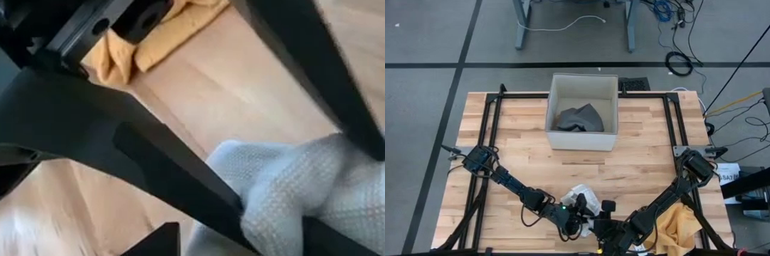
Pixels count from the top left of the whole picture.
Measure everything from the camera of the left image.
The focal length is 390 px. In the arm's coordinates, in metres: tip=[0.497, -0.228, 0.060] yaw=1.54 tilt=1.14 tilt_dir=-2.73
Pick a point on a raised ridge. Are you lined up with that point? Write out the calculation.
Raised ridge: at (282, 220)
Going straight down, the gripper lands at: (243, 237)
Error right in the picture ≈ 0.014 m
Error up in the picture ≈ 0.000 m
Picture right, in the arm's axes = (cos(yaw), sin(yaw)) = (cos(1.54), sin(1.54)) = (0.031, 1.000)
Picture up, in the arm's axes = (-sin(yaw), cos(yaw)) = (-1.000, 0.031)
Move = error right × picture right + error up × picture up = 0.014 × (0.031, 1.000) + 0.000 × (-1.000, 0.031) = (0.000, 0.014) m
Goal = tip + move = (0.497, -0.228) + (0.000, 0.014) = (0.497, -0.214) m
Distance to move = √(0.000² + 0.014²) = 0.014 m
Lined up (within 0.02 m)? 0.014 < 0.02, so yes
